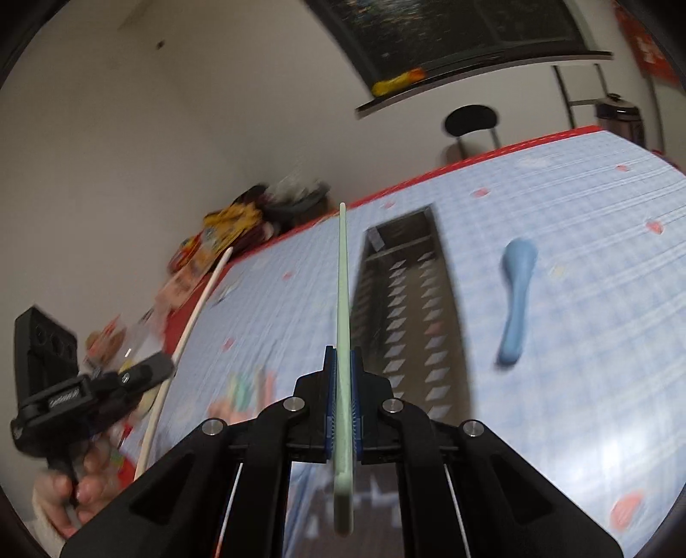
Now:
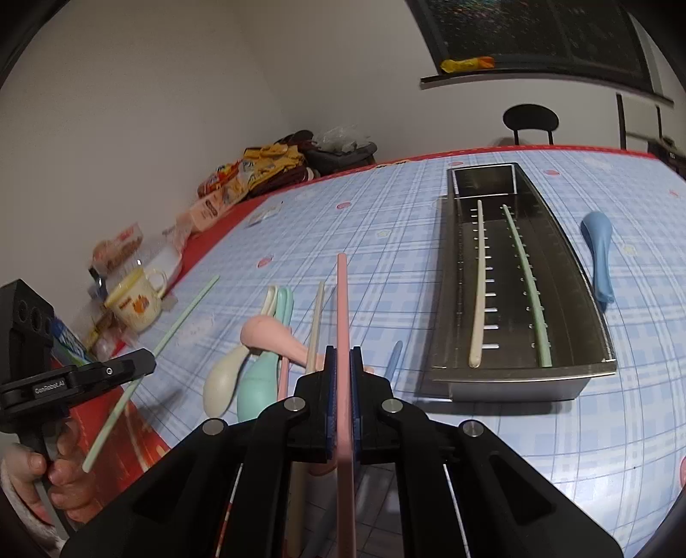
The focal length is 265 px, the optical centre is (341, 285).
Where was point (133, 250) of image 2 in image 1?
[120, 343]
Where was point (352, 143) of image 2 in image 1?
[303, 189]
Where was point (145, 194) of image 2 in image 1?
[120, 280]
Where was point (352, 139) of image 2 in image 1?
[303, 186]
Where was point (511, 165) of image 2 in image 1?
[428, 208]
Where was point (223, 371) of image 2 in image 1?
hidden
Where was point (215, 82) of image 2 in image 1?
[164, 155]
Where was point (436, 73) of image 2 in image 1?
[369, 99]
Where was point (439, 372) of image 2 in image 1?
hidden
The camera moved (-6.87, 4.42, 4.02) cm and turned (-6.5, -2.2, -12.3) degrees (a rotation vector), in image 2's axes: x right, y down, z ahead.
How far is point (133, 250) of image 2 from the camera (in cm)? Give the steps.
Same point in image 1: (120, 343)
Lens distortion: too large to triangulate
Depth by eye: about 41.7 cm
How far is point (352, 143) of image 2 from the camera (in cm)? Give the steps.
Same point in image 1: (303, 189)
Lens distortion: too large to triangulate
Depth by eye: about 100.7 cm
